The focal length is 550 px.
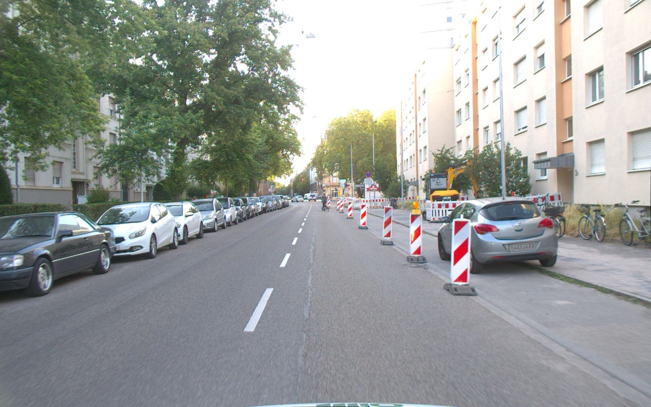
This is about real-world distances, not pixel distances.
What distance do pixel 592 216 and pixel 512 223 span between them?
7.04m

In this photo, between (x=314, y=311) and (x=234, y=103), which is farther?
(x=234, y=103)

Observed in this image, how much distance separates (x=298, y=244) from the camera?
17888 mm

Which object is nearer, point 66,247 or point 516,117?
point 66,247

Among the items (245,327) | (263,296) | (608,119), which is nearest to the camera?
(245,327)

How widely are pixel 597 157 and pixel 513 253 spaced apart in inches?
569

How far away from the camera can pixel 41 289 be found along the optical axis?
8961mm

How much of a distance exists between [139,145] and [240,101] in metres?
8.55

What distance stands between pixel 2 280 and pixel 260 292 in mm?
3960

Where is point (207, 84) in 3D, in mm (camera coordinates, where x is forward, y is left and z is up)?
(36845, 8290, 7421)

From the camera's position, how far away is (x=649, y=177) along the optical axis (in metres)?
18.6

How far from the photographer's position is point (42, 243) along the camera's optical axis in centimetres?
944

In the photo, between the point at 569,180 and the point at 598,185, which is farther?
the point at 569,180

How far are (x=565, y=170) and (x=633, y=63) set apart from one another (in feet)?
25.2

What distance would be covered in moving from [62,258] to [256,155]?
2277 inches

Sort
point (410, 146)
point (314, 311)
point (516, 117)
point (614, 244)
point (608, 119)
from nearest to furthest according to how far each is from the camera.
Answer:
point (314, 311) < point (614, 244) < point (608, 119) < point (516, 117) < point (410, 146)

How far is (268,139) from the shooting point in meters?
78.2

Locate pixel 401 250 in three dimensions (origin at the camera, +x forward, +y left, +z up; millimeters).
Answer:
(16602, -2156, -1445)

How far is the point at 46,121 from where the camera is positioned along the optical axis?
13996 mm

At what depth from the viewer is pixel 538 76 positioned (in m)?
29.2

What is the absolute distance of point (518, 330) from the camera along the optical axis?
21.4 feet

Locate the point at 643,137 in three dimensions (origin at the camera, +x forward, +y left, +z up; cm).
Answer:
(1934, -1103, 210)

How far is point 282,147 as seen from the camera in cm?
7867
